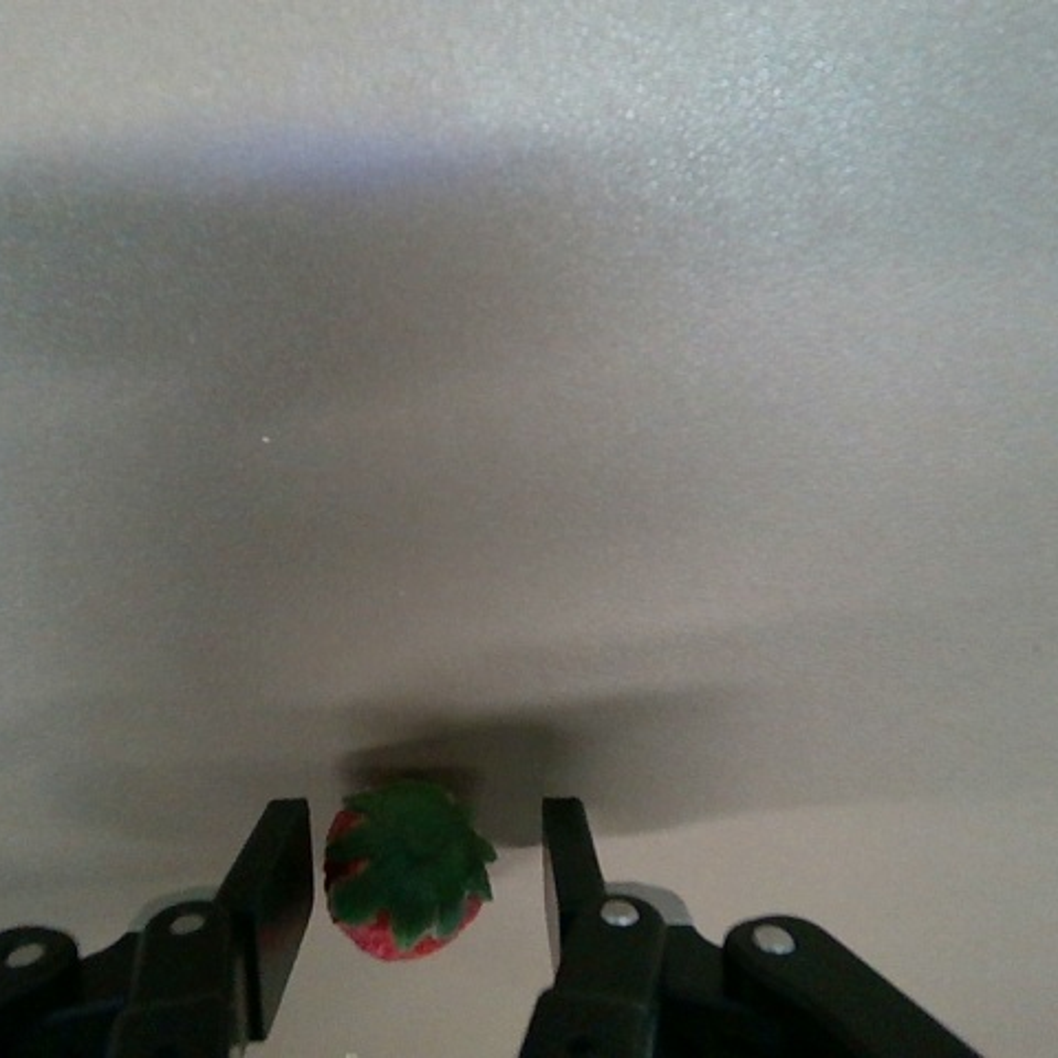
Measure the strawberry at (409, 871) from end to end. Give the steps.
Actual size ~ 2.9 cm
Edges: (409, 779), (409, 955)
Size in pixels = 955 - 779 = 176 px
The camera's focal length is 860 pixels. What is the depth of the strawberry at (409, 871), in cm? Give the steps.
Depth = focal length * actual size / size in pixels = 860 * 2.9 / 176 = 14.2 cm
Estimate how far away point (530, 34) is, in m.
0.117
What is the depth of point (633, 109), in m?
0.121
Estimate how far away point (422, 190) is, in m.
0.125
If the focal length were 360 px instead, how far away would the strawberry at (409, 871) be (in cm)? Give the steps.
Depth = focal length * actual size / size in pixels = 360 * 2.9 / 176 = 5.9 cm
